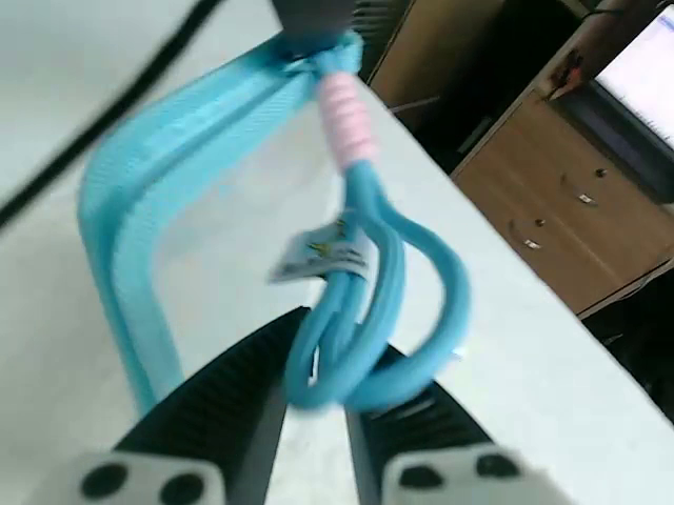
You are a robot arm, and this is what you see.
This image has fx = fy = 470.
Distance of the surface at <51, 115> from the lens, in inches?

13.7

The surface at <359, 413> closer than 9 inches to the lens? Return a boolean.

true

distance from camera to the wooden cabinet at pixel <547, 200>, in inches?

51.8

